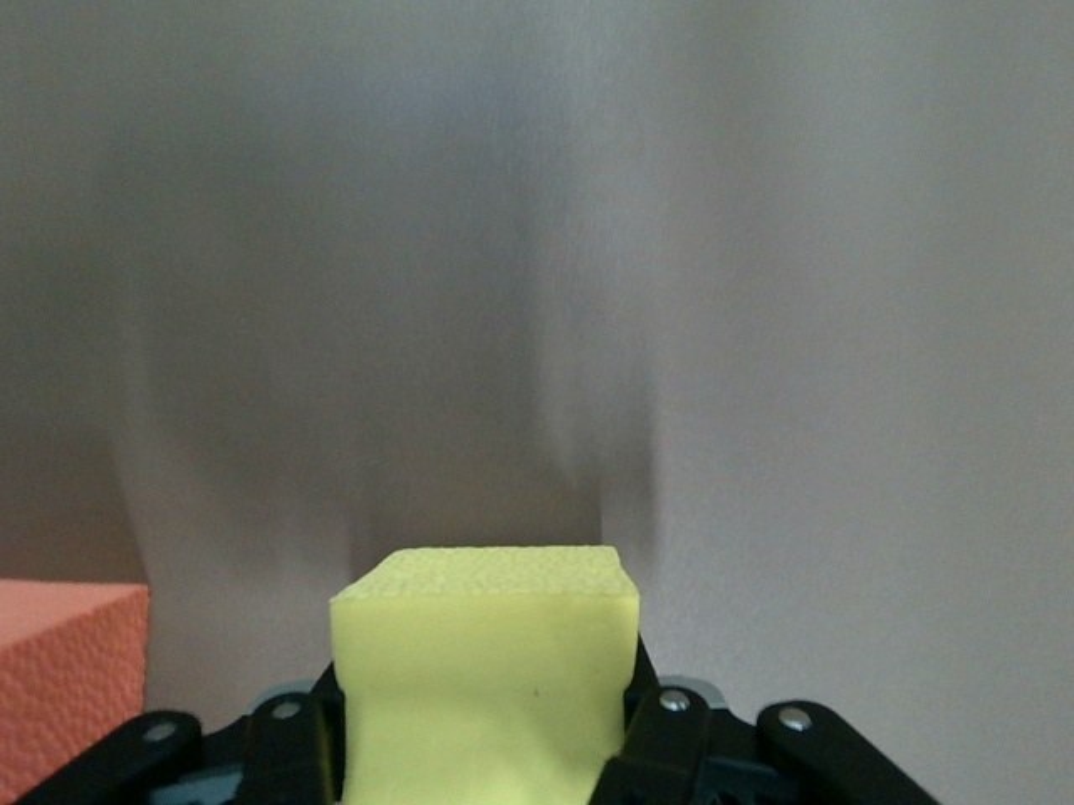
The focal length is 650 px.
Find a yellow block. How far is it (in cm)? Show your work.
Position in the image: (487, 658)
Edges: (338, 675), (630, 675)
Size in the image = 630 - 338 = 292 px
Physical size: about 5.6 cm
Depth = focal length * physical size / size in the image = 650 * 5.6 / 292 = 12.5 cm
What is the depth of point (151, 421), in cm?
18.6
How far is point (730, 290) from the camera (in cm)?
19.5
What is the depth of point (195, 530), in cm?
18.5
